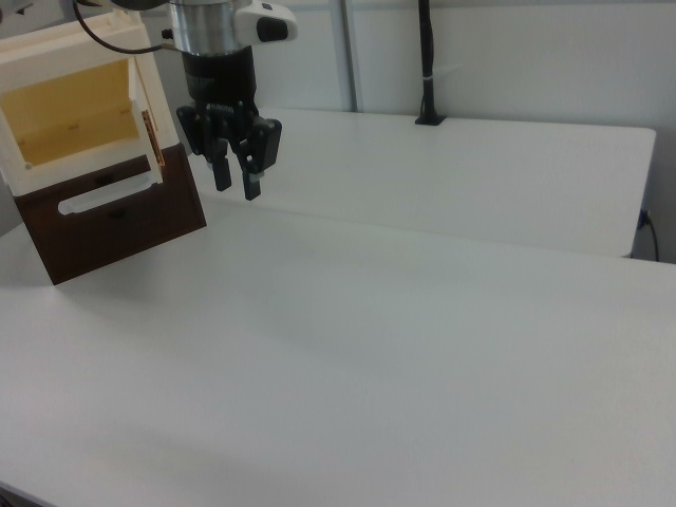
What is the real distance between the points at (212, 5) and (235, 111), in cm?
11.8
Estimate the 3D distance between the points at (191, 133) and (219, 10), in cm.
17.4
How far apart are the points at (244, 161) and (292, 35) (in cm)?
15.1
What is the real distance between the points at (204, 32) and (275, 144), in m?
0.144
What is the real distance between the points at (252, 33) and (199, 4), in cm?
6.0
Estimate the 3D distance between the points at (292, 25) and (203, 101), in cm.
12.5
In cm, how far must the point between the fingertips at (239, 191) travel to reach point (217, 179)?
3.1
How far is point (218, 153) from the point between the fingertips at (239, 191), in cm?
5.2
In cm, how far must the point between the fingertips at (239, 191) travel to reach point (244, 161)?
6.1
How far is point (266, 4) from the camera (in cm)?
69.1
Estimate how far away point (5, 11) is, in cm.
59.9
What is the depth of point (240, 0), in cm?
64.6
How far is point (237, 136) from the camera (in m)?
0.726
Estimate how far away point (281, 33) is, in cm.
67.2
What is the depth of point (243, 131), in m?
0.723
